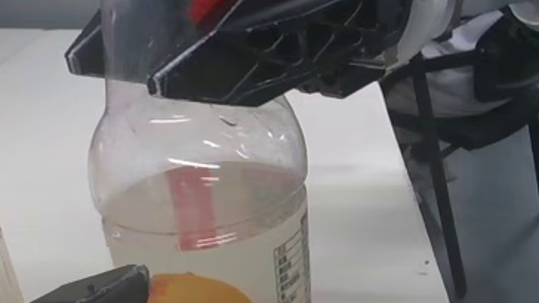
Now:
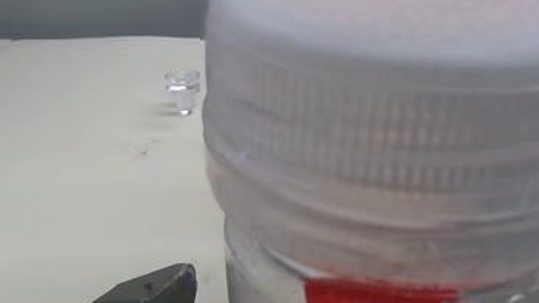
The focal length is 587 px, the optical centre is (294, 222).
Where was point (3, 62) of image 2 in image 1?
[38, 45]
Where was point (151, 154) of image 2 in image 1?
hidden
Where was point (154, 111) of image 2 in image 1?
hidden
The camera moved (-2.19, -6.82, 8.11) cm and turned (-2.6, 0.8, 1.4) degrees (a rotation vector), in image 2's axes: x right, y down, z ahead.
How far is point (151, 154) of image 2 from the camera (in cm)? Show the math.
In image 1: hidden, so can't triangulate
Depth ≈ 42.0 cm
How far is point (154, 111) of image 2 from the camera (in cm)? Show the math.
In image 1: hidden, so can't triangulate
Depth ≈ 47.4 cm
